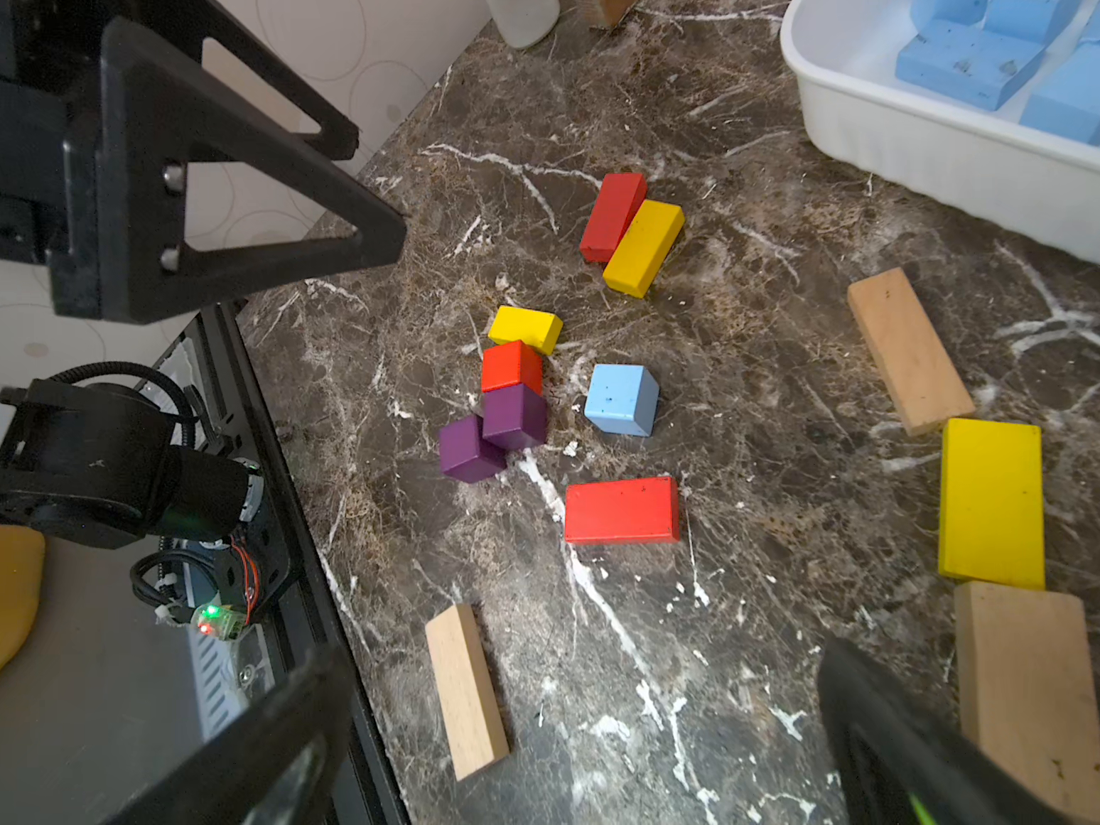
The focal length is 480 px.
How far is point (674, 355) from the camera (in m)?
0.288
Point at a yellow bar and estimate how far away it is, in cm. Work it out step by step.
Pixel: (630, 272)
Edges: (619, 291), (669, 203)
Apparent size = sqrt((669 - 619)^2 + (291 - 203)^2) = 101 px
True size ≈ 6.4 cm
Distance = focal length * true size / apparent size = 480 * 6.4 / 101 = 30.4 cm
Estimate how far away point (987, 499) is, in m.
0.188
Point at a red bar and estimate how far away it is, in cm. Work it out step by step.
Pixel: (616, 512)
Edges: (566, 512), (678, 509)
Apparent size = sqrt((678 - 566)^2 + (512 - 509)^2) = 112 px
True size ≈ 6.2 cm
Distance = focal length * true size / apparent size = 480 * 6.2 / 112 = 26.6 cm
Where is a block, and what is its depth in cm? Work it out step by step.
Pixel: (929, 394)
Edges: (876, 275), (942, 423)
Apparent size = sqrt((942 - 876)^2 + (423 - 275)^2) = 162 px
True size ≈ 7.4 cm
Distance = focal length * true size / apparent size = 480 * 7.4 / 162 = 21.9 cm
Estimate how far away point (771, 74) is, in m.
0.333
